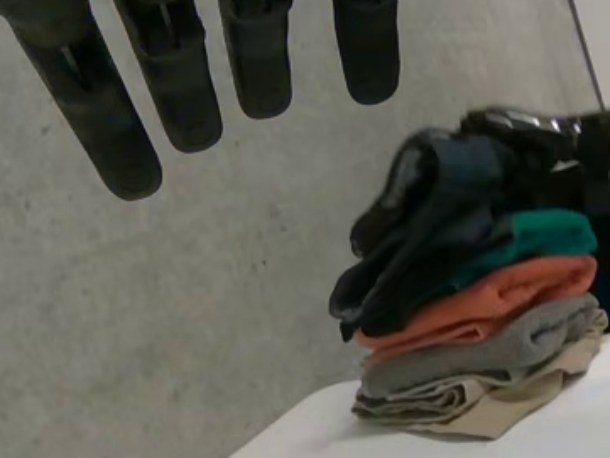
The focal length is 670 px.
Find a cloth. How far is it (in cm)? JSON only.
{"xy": [473, 313], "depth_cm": 60.8}
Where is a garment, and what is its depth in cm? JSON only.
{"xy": [504, 406], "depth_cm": 61.6}
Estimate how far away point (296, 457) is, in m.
0.754
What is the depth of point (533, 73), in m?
2.055
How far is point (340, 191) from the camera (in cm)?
115.2
